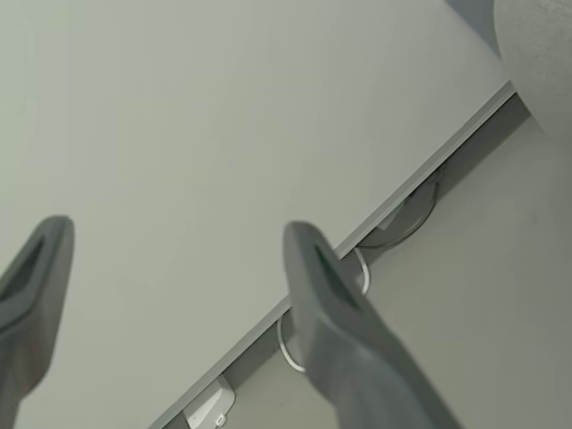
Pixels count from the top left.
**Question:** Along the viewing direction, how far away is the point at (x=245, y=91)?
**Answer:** It's roughly 0.673 m from the lens.

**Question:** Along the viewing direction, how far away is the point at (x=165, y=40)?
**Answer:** It's roughly 0.617 m from the lens.

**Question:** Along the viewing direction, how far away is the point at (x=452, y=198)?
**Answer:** It's roughly 0.833 m from the lens.

